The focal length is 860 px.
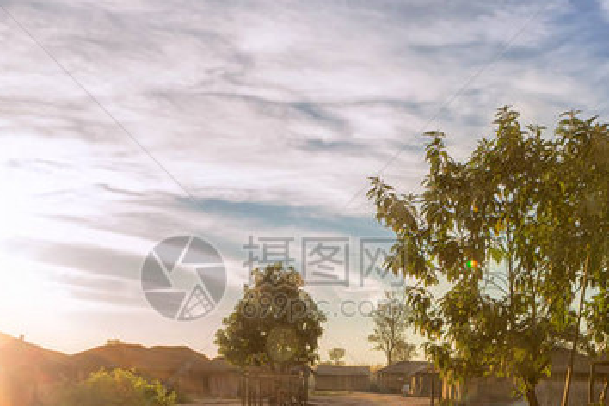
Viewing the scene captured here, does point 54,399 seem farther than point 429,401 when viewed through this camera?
No

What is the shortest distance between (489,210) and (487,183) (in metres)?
0.44

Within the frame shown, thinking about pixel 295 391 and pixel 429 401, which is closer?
pixel 295 391

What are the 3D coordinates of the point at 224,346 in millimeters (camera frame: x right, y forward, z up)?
(-5875, 62093, -10585)

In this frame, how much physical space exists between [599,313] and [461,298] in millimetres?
2018

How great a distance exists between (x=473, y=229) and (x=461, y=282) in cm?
82

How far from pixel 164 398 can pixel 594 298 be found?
7077mm

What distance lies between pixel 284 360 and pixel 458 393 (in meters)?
12.6

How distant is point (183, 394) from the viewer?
2347 inches

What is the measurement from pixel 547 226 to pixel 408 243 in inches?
79.3

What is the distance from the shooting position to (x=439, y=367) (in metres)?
12.9

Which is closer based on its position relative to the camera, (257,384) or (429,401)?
(257,384)

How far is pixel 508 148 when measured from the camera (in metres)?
12.6

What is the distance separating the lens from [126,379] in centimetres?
1409

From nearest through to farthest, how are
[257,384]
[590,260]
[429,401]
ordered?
[590,260] < [257,384] < [429,401]

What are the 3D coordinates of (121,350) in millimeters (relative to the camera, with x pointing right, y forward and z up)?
(-13960, 64218, -11248)

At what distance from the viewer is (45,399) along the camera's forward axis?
13.9 metres

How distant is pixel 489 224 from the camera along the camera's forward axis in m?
12.9

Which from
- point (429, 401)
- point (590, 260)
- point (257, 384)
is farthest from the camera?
point (429, 401)

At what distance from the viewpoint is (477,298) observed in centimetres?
1281

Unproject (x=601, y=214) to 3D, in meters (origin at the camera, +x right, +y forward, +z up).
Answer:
(4.04, 11.92, -0.18)

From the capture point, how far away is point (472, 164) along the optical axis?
12840 mm

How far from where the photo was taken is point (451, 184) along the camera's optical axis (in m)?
12.9
